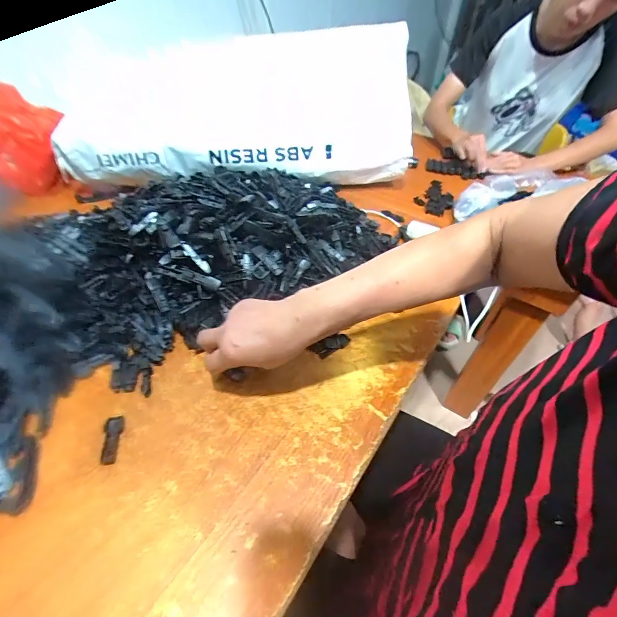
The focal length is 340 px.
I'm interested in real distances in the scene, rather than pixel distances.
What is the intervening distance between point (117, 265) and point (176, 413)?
22.8 centimetres

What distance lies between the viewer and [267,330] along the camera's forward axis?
1.139ft

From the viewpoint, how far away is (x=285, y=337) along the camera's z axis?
13.47 inches

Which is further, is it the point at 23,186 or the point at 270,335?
the point at 23,186

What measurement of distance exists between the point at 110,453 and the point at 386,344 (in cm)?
35.3

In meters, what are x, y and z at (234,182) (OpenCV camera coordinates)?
(-0.118, -0.200, 0.537)

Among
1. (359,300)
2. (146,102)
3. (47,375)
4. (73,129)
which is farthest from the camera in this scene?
(73,129)

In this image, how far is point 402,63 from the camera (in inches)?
31.02

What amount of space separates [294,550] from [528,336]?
72.4 cm

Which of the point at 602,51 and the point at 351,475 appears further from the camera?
the point at 602,51

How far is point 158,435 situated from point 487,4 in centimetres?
277.7

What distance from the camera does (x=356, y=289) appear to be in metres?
0.34

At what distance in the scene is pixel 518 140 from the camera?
106.2 cm

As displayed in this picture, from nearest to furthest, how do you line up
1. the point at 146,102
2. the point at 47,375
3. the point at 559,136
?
the point at 47,375 < the point at 146,102 < the point at 559,136

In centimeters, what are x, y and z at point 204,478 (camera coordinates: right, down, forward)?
(-10.6, 17.3, 34.5)

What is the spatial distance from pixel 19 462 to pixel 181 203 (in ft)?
1.18

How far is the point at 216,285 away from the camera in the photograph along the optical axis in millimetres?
448

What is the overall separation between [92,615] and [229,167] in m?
0.67

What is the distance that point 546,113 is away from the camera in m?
0.98

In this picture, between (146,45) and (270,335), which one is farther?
(146,45)

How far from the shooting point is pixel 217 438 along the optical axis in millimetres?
373

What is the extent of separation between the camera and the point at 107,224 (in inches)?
18.90

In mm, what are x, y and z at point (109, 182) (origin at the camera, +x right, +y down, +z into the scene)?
(-413, -262, 702)
